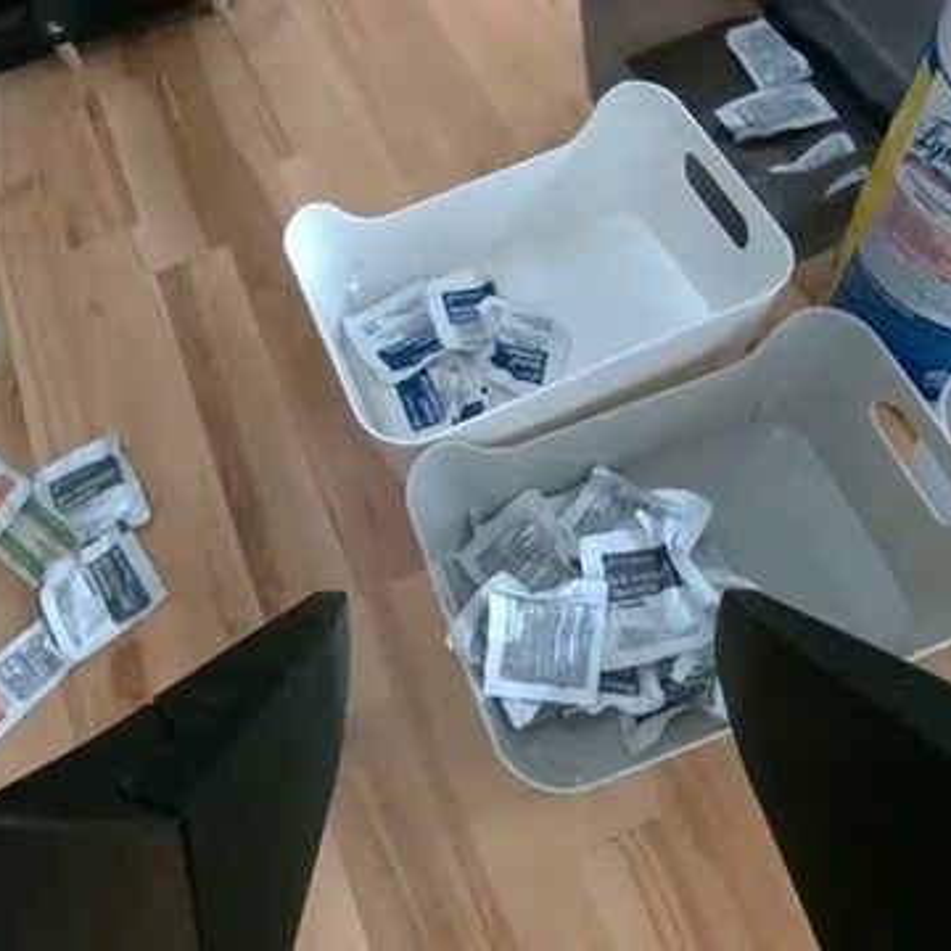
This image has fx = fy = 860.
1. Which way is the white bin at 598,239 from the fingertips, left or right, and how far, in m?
My estimate is 0.061 meters right.
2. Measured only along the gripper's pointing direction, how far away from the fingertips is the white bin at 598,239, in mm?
It's 379 millimeters.
